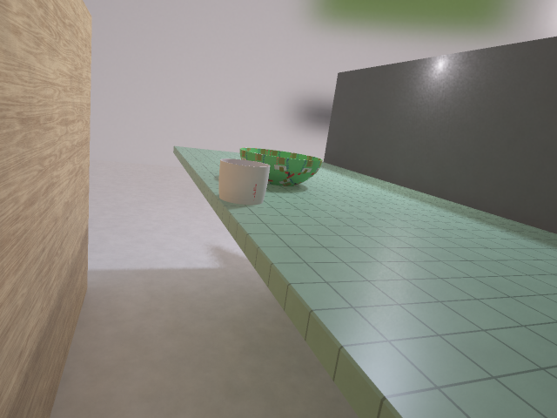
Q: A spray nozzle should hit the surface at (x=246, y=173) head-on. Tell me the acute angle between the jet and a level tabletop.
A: About 1°.
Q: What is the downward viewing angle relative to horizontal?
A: About 13°.
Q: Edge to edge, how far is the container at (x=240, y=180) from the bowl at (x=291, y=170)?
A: About 11.9 cm.
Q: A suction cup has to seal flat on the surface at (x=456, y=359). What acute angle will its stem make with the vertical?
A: About 0°.
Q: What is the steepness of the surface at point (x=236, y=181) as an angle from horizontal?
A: About 87°.
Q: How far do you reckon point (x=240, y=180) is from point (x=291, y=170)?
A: About 23.1 cm.
